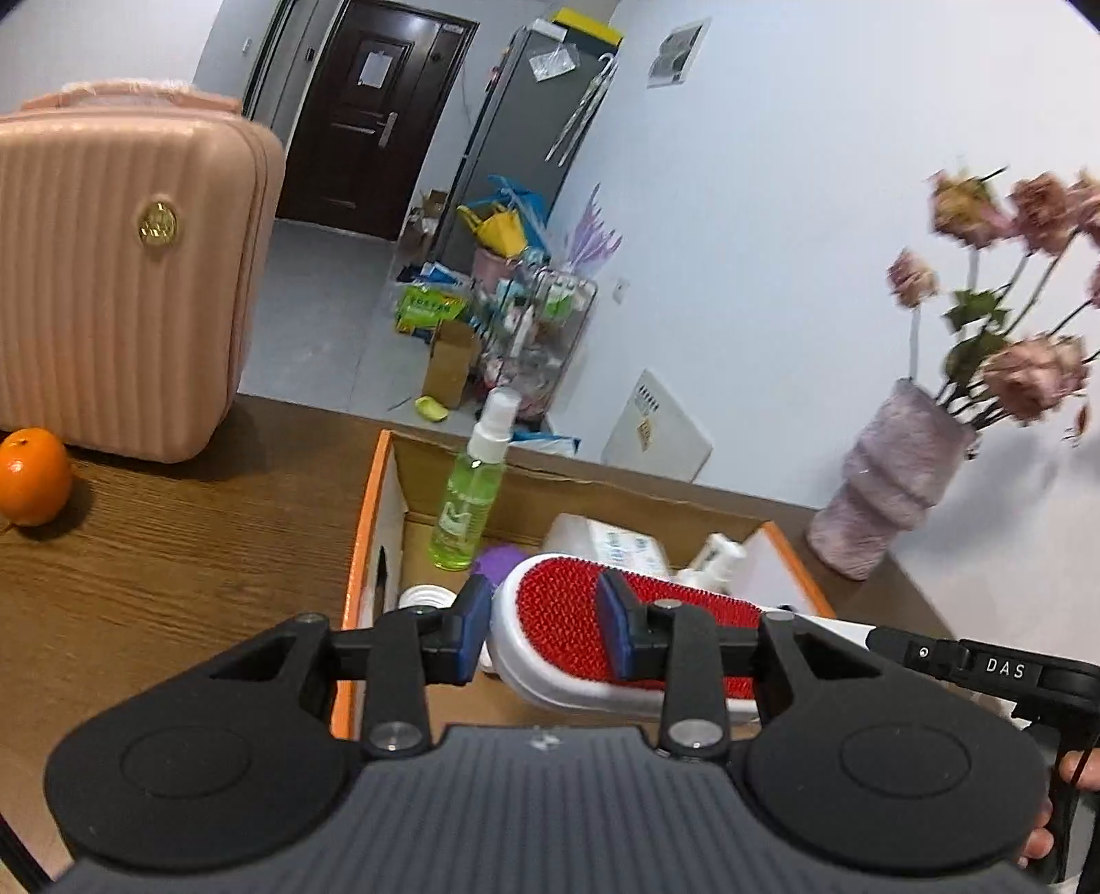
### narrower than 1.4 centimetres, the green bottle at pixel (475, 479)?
No

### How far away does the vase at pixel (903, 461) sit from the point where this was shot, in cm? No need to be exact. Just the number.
48

